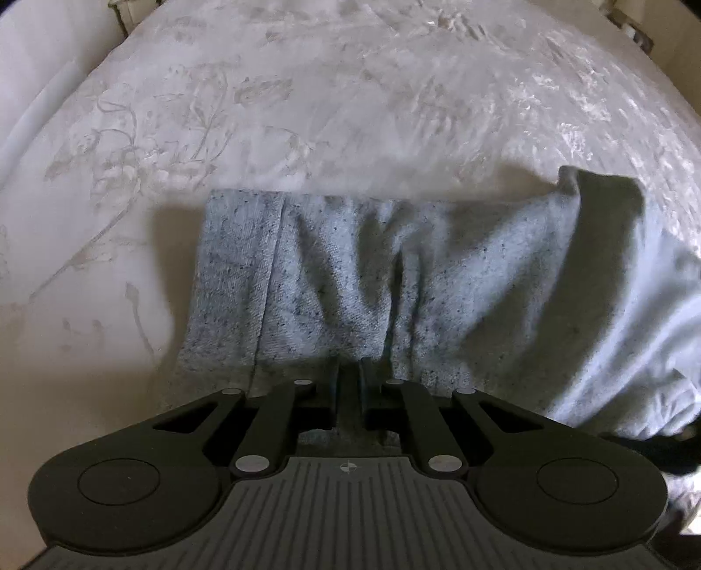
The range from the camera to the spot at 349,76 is 9.3in.
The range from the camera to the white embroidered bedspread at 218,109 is 8.2in.
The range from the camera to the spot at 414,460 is 2.5in.
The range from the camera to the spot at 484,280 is 6.0in.
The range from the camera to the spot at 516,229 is 6.2in.
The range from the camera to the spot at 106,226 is 6.5in.
